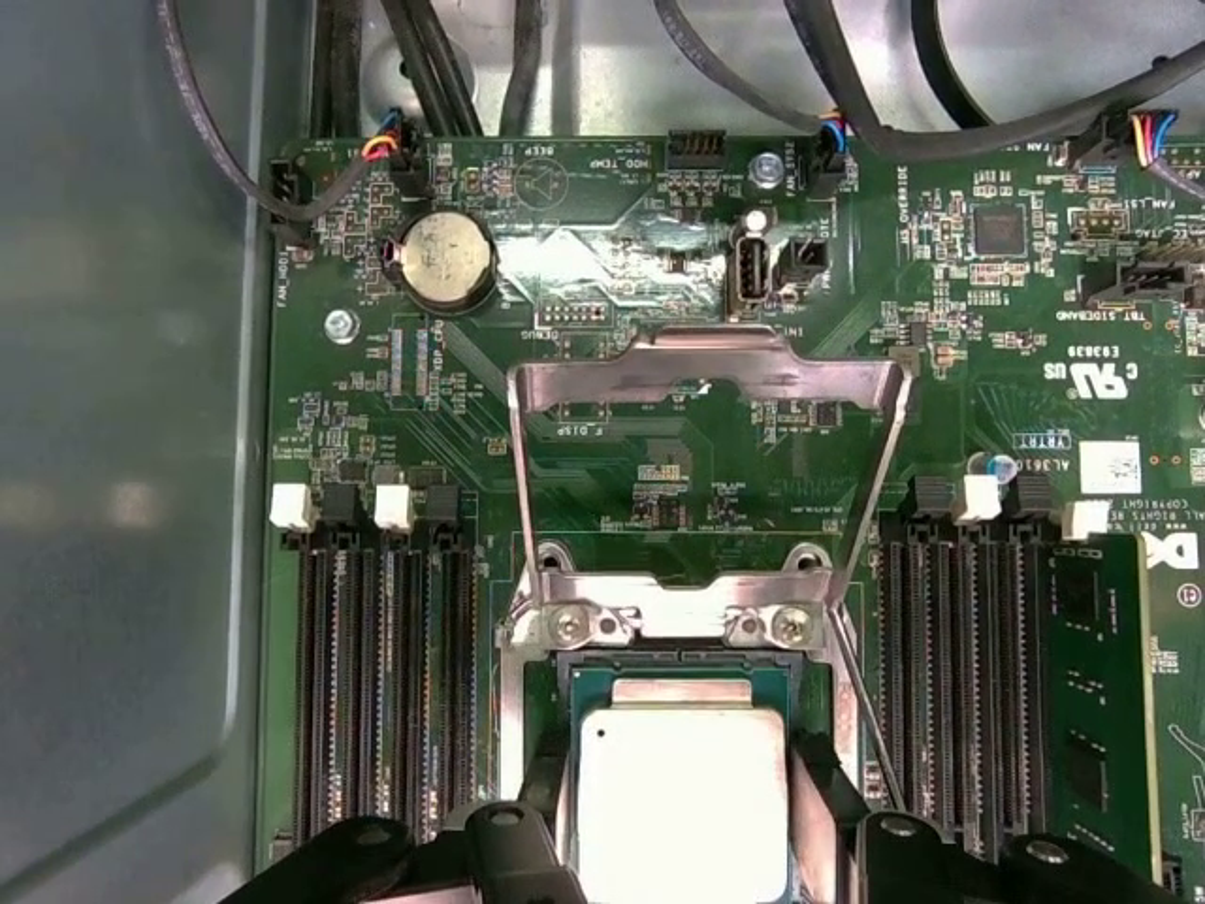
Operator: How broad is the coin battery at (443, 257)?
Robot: 1.0 inches
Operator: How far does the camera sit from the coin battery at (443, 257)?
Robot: 6.4 inches
